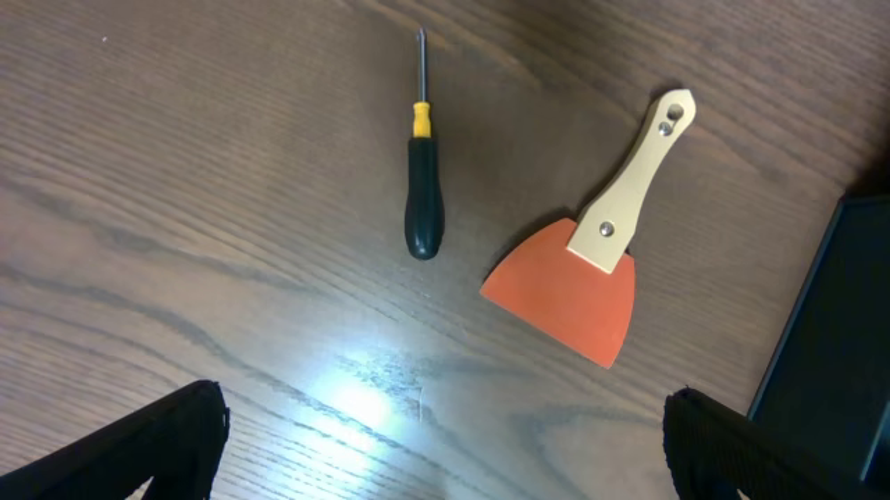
> Give the lateral move that would center the gripper on the beige handle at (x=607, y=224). Roughly is fine.
10 cm to the right
> How far across, left or right, is the orange scraper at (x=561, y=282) from the jaws? Roughly is fine.
7 cm to the right
> Please check if the fingers are aligned to the yellow-collared screwdriver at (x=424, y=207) within 2 cm. (yes/no)
no
> Project the fingertip-to-beige handle vector onto the approach axis: how long is it? Roughly is fine.
20 cm
